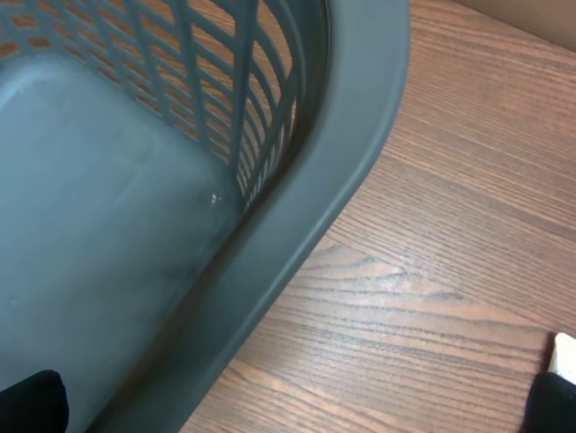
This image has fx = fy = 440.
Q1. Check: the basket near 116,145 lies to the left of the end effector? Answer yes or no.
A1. Yes

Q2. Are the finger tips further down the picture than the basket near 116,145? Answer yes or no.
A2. Yes

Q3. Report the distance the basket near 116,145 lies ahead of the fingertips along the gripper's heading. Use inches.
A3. 11.4 inches

